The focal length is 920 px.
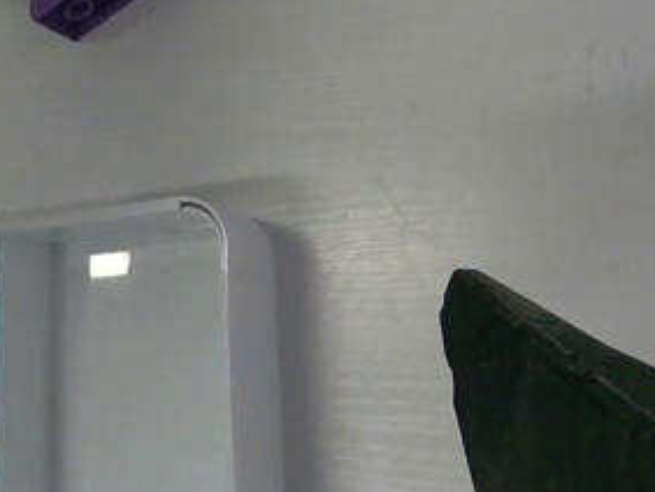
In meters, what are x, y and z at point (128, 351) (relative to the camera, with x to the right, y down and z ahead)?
(-0.081, 0.043, 0.367)

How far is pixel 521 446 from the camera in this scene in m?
0.118

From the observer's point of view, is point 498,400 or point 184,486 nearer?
point 498,400

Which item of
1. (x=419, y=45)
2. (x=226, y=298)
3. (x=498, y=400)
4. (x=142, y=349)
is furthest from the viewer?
(x=142, y=349)

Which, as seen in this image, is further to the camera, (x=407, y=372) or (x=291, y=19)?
(x=291, y=19)

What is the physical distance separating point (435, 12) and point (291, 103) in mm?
65

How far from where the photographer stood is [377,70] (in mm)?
348

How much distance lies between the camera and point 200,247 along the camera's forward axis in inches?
14.22

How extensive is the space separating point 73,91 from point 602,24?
0.725ft

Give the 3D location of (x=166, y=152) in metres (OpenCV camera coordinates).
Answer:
(-0.068, -0.039, 0.376)

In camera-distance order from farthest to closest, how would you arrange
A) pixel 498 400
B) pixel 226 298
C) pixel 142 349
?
pixel 142 349, pixel 226 298, pixel 498 400

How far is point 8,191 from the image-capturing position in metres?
0.403

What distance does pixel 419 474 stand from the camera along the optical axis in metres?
0.326

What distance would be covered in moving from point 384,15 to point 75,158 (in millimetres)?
148

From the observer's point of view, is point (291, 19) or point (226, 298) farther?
point (291, 19)

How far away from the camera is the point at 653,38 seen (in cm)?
31.5

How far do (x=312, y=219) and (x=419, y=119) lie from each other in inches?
2.15

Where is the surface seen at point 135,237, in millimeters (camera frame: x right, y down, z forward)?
(-79, -3, 372)

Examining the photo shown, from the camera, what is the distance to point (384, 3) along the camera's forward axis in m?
0.349

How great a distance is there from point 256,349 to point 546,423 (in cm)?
22.6

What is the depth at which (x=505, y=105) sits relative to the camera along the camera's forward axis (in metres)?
0.329

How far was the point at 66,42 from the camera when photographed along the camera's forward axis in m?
0.401

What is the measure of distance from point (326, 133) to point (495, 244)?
0.077 meters
